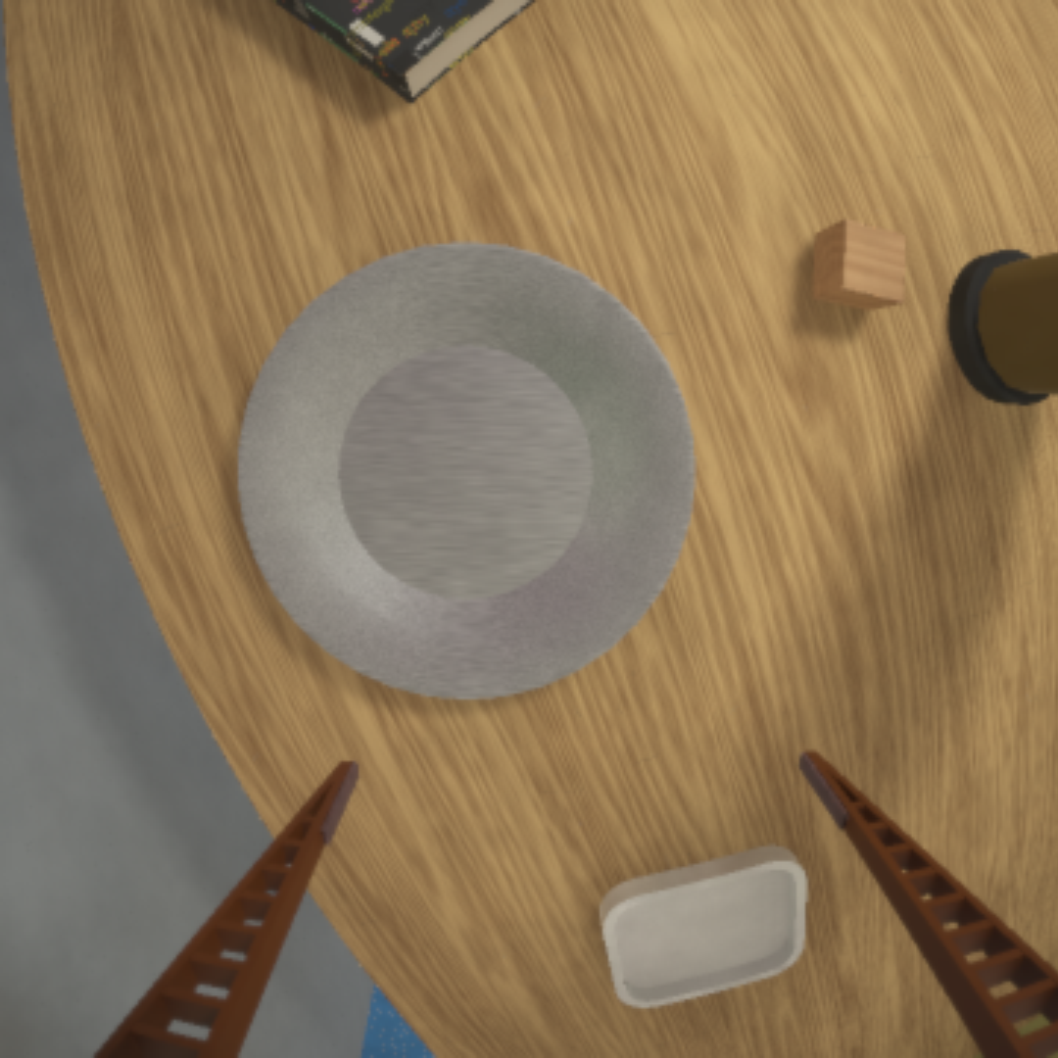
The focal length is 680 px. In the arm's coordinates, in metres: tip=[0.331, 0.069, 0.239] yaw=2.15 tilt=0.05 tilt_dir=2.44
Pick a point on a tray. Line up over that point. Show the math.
Tray: pixel (703, 927)
Going straight down, the gripper lands at: (541, 579)
Offset right in the image ≈ 0.103 m
Offset up in the image ≈ -0.238 m
Image right, in the arm's axes = (cos(yaw), sin(yaw)) = (cos(2.15), sin(2.15)) = (-0.547, 0.837)
Image up, in the arm's axes = (-sin(yaw), cos(yaw)) = (-0.837, -0.547)
Move = offset right × image right + offset up × image up = 0.103 × (-0.547, 0.837) + (-0.238) × (-0.837, -0.547) = (0.143, 0.216) m
Goal = tip + move = (0.331, 0.069) + (0.143, 0.216) = (0.474, 0.285) m
Length of the move = √(0.143² + 0.216²) = 0.259 m
Already lined up (within 0.02 m)? 0.259 ≥ 0.02, so no
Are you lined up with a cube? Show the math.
Cube: pixel (859, 265)
Going straight down, the gripper lands at: (541, 579)
Offset right in the image ≈ 0.147 m
Offset up in the image ≈ 0.154 m
Image right, in the arm's axes = (cos(yaw), sin(yaw)) = (cos(2.15), sin(2.15)) = (-0.547, 0.837)
Image up, in the arm's axes = (-sin(yaw), cos(yaw)) = (-0.837, -0.547)
Move = offset right × image right + offset up × image up = 0.147 × (-0.547, 0.837) + 0.154 × (-0.837, -0.547) = (-0.209, 0.039) m
Goal = tip + move = (0.331, 0.069) + (-0.209, 0.039) = (0.122, 0.108) m
Length of the move = √((-0.209)² + 0.039²) = 0.213 m
Lined up (within 0.02 m)? 0.213 ≥ 0.02, so no
